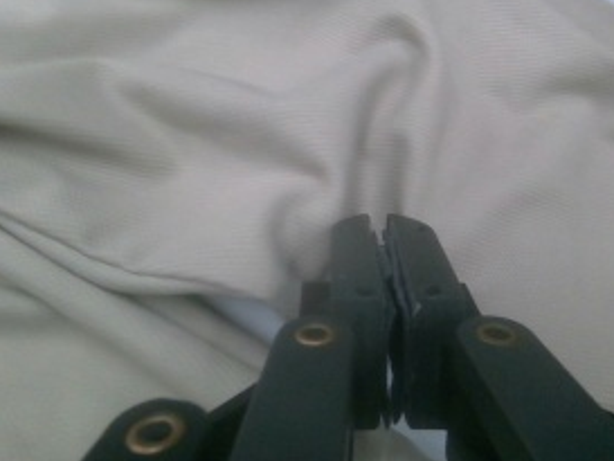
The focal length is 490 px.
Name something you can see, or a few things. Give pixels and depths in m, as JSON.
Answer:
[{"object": "trousers", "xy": [133, 160], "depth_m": 0.109}]

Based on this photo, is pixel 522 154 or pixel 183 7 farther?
pixel 183 7

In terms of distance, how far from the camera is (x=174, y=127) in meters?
0.116

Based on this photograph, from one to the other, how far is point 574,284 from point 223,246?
2.98 inches

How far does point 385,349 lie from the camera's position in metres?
0.077

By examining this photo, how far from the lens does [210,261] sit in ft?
0.313

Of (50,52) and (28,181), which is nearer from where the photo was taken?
(28,181)

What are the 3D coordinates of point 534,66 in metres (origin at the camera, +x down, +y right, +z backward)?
(-0.046, 0.063, -0.132)

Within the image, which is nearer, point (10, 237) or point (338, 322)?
point (338, 322)

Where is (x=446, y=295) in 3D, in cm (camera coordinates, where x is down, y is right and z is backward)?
(1.0, 2.2, -7.6)

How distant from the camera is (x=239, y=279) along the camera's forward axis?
95mm

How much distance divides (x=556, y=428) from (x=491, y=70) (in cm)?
10.8

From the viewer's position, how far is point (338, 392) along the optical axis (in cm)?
5.9

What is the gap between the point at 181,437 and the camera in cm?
5.8

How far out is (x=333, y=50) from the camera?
0.136 metres

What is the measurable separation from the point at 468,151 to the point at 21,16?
4.74 inches

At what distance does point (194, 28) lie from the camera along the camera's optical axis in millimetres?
140

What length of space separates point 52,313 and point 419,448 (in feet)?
0.243
